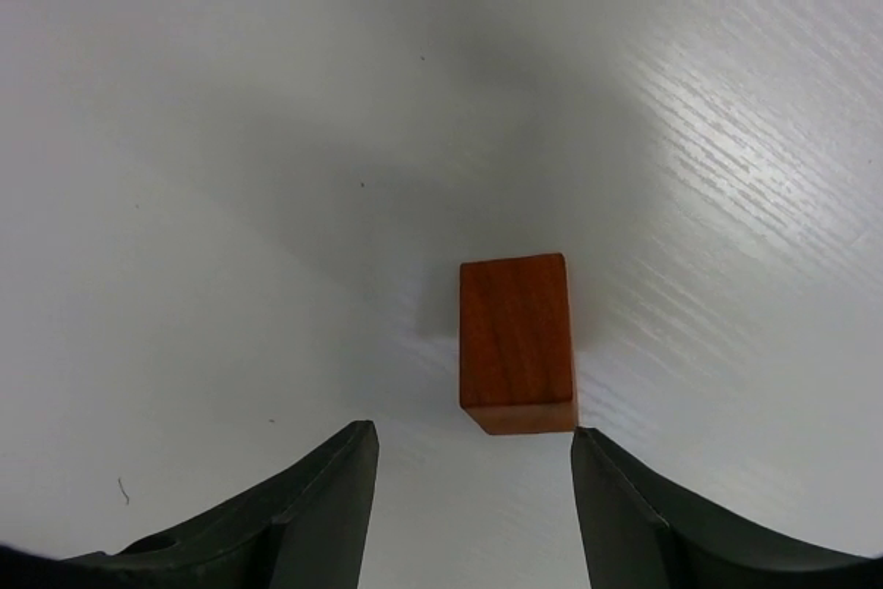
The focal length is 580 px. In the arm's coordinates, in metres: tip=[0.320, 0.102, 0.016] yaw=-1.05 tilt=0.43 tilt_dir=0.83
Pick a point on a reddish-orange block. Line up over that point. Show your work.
Reddish-orange block: at (516, 337)
Spot straight below the gripper: (473, 423)
Error right in the image ≈ 0.010 m
Error up in the image ≈ 0.024 m
Image right, in the arm's axes = (cos(yaw), sin(yaw)) = (cos(-1.05), sin(-1.05)) = (0.498, -0.867)
Image up, in the arm's axes = (-sin(yaw), cos(yaw)) = (0.867, 0.498)
Move = error right · image right + error up · image up = 0.010 · (0.498, -0.867) + 0.024 · (0.867, 0.498) = (0.026, 0.003) m
Target = tip + move = (0.320, 0.102) + (0.026, 0.003) = (0.346, 0.105) m
Distance to move = √(0.026² + 0.003²) = 0.026 m
Lined up already (within 0.02 m)? 0.026 ≥ 0.02, so no
